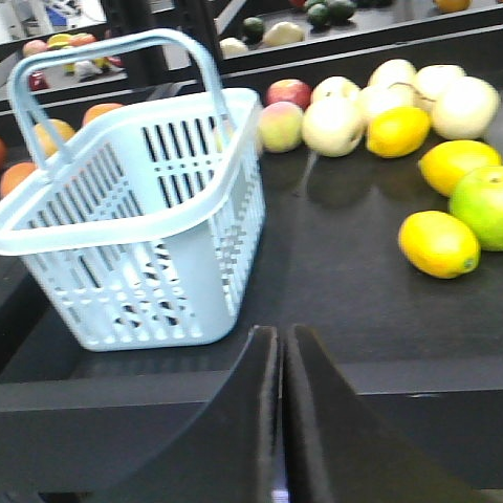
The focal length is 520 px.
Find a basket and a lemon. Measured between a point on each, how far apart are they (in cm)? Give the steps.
Basket: pixel (134, 225), depth: about 36.4 cm
Lemon: pixel (437, 241), depth: about 45.8 cm
Offset across the image: about 24.2 cm
Depth offset = 45.8 - 36.4 = 9.4 cm
Straight-line distance = sqrt(offset across the image^2 + depth offset^2) = sqrt(24.2^2 + 9.4^2) = 26.0 cm
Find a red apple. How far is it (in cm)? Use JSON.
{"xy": [287, 89], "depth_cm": 82.6}
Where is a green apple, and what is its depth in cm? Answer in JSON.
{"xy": [497, 199], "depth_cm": 46.0}
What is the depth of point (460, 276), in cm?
48.0
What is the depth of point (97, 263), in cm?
40.9
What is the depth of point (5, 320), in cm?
47.7
